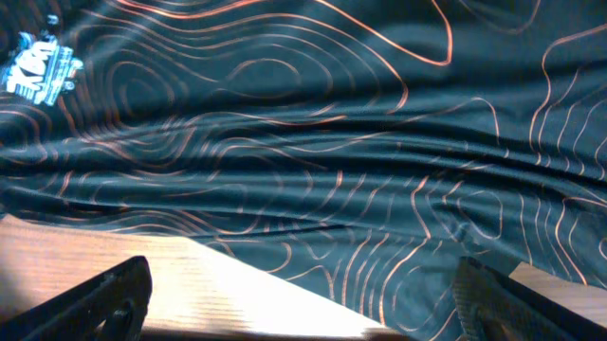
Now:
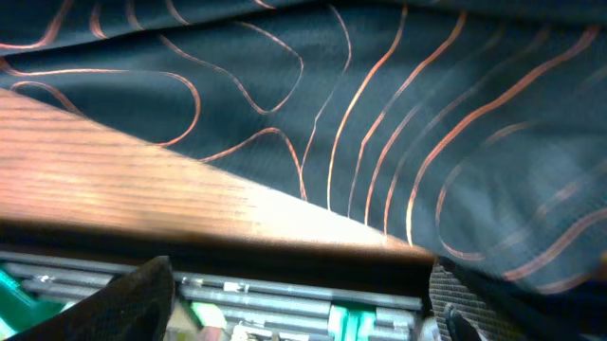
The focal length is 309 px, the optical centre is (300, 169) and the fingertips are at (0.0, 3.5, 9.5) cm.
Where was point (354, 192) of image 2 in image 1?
[355, 296]
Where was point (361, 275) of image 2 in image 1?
out of view
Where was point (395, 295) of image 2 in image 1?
out of view
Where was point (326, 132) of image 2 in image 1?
[344, 268]
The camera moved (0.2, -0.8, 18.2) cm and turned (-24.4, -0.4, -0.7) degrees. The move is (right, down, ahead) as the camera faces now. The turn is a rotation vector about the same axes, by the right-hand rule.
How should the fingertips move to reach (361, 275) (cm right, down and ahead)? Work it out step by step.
In image 1: out of view, so can't triangulate
Estimated depth ~ 16.0 cm
Right of the camera = (x - centre x) * depth / focal length = (361 - 300) * 16.0 / 309 = 3.2 cm
Down from the camera = (y - centre y) * depth / focal length = (275 - 169) * 16.0 / 309 = 5.5 cm
From the fingertips = (right, down, depth) - fingertips = (3.2, 5.5, 16.0) - (0.0, 3.5, 9.5) = (3.2, 2.0, 6.5) cm
Is that point where the fingertips would close? no
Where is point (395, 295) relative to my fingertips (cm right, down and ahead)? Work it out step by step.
In image 1: out of view, so can't triangulate
Estimated depth ~ 14.8 cm
Right of the camera = (x - centre x) * depth / focal length = (395 - 300) * 14.8 / 309 = 4.6 cm
Down from the camera = (y - centre y) * depth / focal length = (295 - 169) * 14.8 / 309 = 6.0 cm
From the fingertips = (right, down, depth) - fingertips = (4.6, 6.0, 14.8) - (0.0, 3.5, 9.5) = (4.6, 2.5, 5.3) cm
Is that point where the fingertips would close? no
